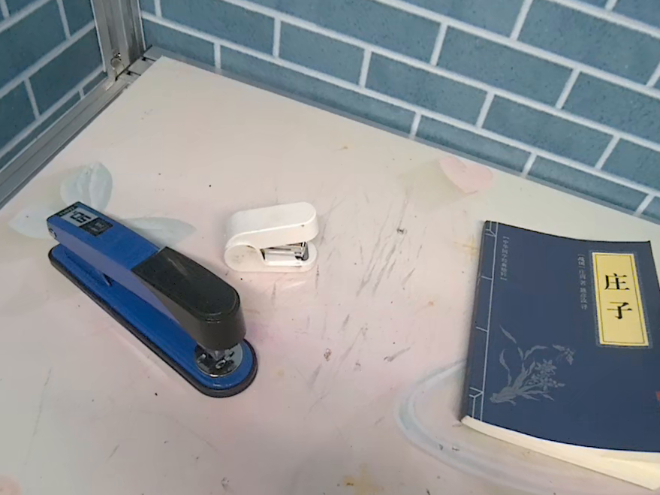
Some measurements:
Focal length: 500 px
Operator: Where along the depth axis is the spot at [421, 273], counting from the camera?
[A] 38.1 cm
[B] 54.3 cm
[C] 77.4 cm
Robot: A
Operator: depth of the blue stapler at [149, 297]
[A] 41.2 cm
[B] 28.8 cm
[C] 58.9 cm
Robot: B
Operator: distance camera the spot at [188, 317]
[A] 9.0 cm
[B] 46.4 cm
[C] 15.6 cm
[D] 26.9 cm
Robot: D
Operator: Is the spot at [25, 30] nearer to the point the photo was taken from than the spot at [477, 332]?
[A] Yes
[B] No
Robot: B
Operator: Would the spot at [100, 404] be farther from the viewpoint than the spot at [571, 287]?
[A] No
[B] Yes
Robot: A
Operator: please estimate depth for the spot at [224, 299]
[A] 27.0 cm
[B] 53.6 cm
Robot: A
